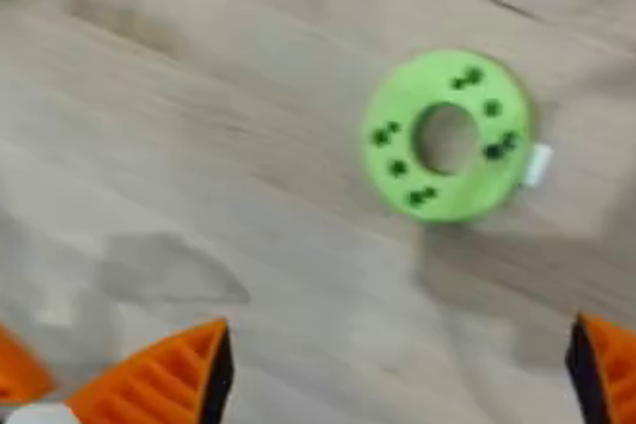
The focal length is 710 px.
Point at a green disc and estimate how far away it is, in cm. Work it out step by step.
Position in the image: (459, 79)
Opposite edges: (446, 51), (446, 220)
Size in the image = 220 - 51 = 169 px
True size ≈ 8.6 cm
Distance = focal length · true size / size in the image = 710 · 8.6 / 169 = 36.1 cm
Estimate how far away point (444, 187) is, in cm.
37.1
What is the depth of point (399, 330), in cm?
41.8
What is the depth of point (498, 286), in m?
0.398
